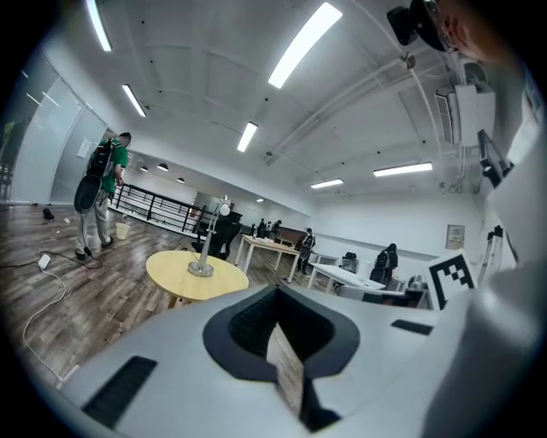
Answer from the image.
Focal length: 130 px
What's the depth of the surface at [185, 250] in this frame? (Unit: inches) 102.3 inches
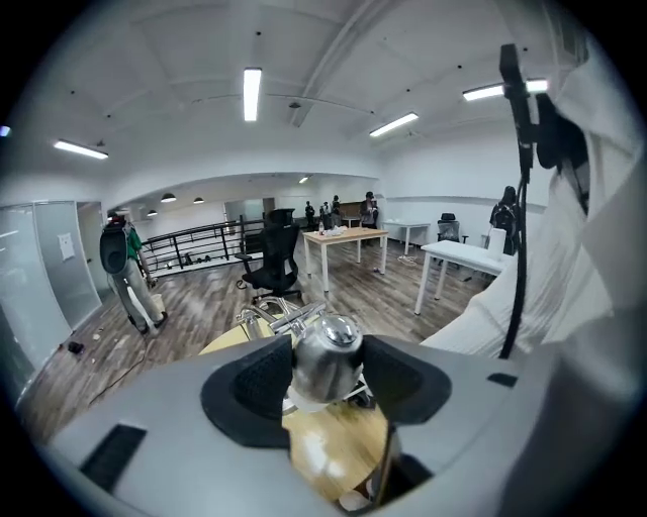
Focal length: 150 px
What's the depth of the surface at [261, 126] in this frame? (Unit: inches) 111.6 inches
